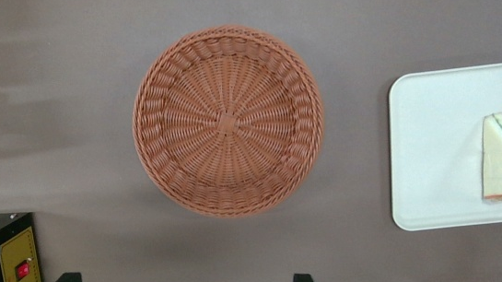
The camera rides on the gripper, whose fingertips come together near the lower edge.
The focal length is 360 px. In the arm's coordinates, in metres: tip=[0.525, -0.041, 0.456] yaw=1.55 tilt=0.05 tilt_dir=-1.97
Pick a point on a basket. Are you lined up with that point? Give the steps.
Basket: at (227, 115)
Going straight down, the gripper lands at: (221, 157)
Offset right in the picture ≈ 0.011 m
Offset up in the picture ≈ 0.069 m
Picture right, in the arm's axes = (cos(yaw), sin(yaw)) = (cos(1.55), sin(1.55)) = (0.021, 1.000)
Picture up, in the arm's axes = (-sin(yaw), cos(yaw)) = (-1.000, 0.021)
Move = offset right * picture right + offset up * picture up = 0.011 * (0.021, 1.000) + 0.069 * (-1.000, 0.021) = (-0.069, 0.012) m
Goal = tip + move = (0.525, -0.041) + (-0.069, 0.012) = (0.456, -0.029) m
Length of the move = sqrt((-0.069)^2 + 0.012^2) = 0.070 m
Lined up (within 0.02 m)? 0.070 >= 0.02, so no
